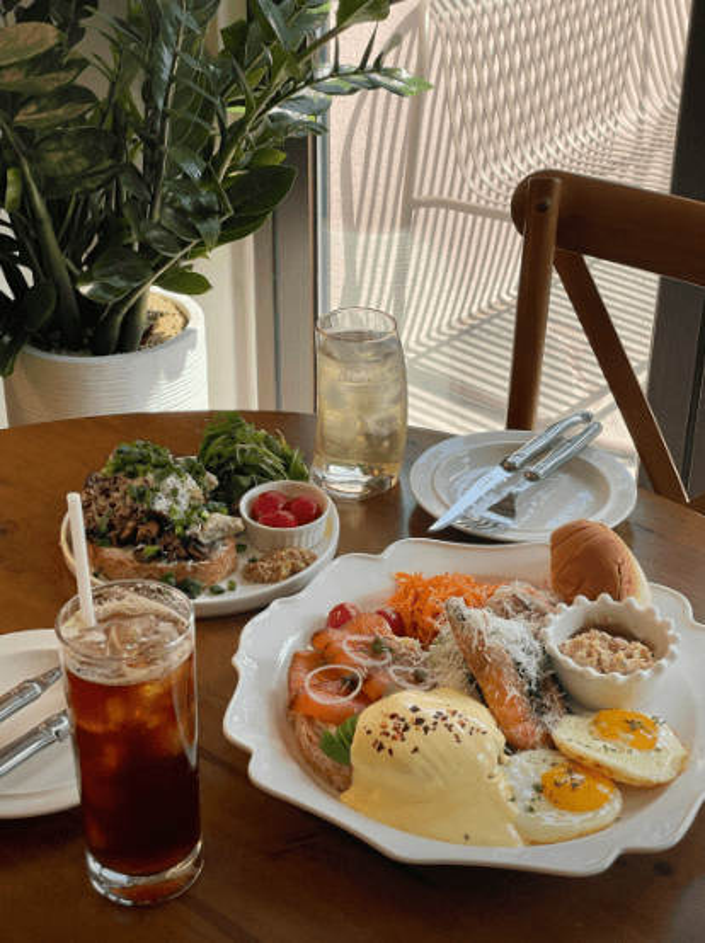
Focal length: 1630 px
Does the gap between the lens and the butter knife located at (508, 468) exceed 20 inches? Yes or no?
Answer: Yes
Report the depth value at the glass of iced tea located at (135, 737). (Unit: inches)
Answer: Approx. 31.9 inches
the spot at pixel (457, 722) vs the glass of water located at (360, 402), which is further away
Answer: The glass of water located at (360, 402)
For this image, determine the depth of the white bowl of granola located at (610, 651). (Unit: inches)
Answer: Approx. 37.5 inches
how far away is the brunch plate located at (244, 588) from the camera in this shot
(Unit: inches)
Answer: Approx. 41.7 inches
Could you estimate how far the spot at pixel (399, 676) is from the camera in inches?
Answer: Approx. 36.8 inches
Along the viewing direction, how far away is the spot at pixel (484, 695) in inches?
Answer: Approx. 36.0 inches
